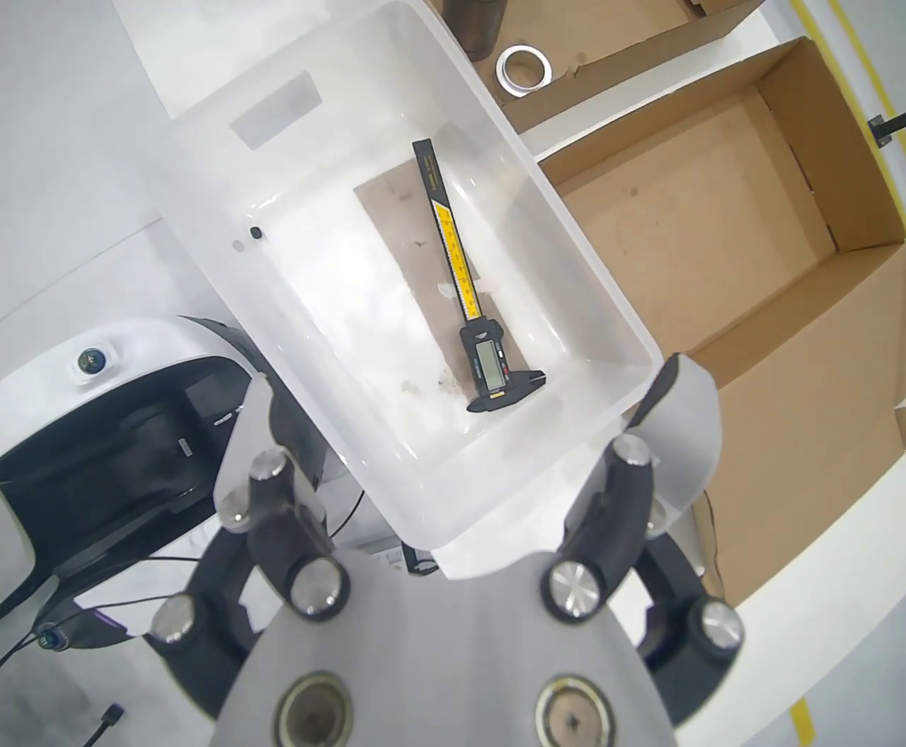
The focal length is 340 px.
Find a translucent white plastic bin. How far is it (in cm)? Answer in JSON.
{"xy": [319, 291], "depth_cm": 28.3}
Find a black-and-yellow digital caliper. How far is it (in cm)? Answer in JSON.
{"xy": [501, 388], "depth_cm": 28.3}
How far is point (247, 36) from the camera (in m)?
0.268
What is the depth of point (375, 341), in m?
0.289
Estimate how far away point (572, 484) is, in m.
0.311
